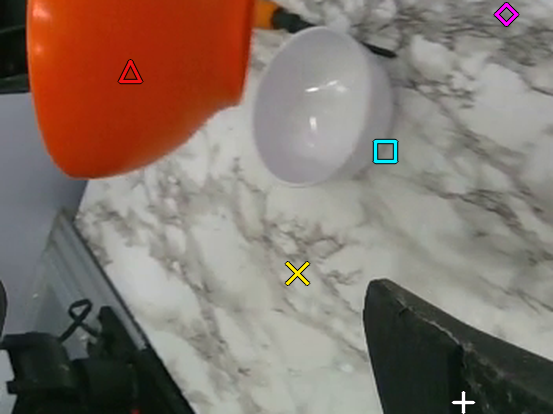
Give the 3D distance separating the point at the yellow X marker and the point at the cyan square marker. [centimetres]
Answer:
12.0
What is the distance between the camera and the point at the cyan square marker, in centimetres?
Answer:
44.1
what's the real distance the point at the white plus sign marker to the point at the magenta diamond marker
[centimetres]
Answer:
34.4
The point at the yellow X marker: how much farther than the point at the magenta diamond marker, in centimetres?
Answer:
10.5
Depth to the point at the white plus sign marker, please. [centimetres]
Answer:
9.3
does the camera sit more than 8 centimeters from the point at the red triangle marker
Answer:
yes
